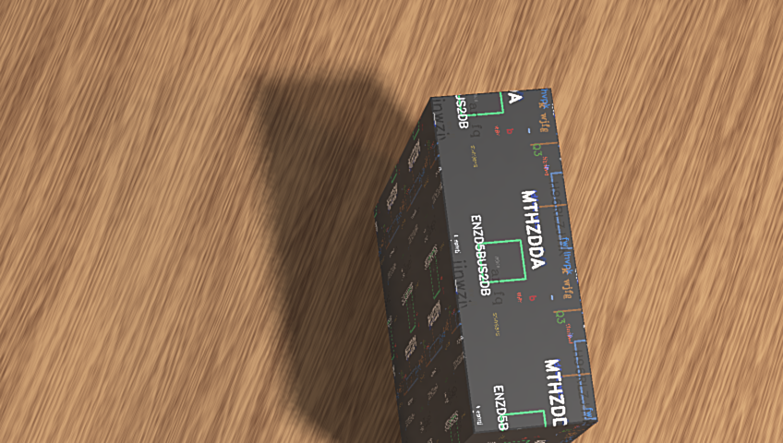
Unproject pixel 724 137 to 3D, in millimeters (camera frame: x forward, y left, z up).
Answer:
(1395, -194, 49)

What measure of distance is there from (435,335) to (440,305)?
0.089 feet

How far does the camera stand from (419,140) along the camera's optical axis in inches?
46.76

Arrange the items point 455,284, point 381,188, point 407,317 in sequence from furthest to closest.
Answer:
1. point 381,188
2. point 407,317
3. point 455,284

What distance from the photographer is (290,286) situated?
4.391 ft

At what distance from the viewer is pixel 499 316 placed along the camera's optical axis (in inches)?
44.32

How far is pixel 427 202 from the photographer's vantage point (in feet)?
3.877

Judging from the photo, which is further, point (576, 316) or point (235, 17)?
point (235, 17)

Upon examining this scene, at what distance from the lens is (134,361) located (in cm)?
131.6

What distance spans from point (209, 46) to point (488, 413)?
0.350 m

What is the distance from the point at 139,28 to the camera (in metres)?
1.364

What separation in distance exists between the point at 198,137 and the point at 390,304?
0.478ft

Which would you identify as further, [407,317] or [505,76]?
[505,76]

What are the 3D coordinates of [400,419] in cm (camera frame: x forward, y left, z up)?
(132.2, -0.5, -10.9)

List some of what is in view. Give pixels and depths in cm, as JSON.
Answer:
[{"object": "box", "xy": [484, 277], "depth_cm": 112.9}]

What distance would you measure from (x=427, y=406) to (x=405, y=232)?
93mm

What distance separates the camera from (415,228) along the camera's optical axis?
122.3 centimetres

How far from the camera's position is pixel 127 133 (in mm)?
1348
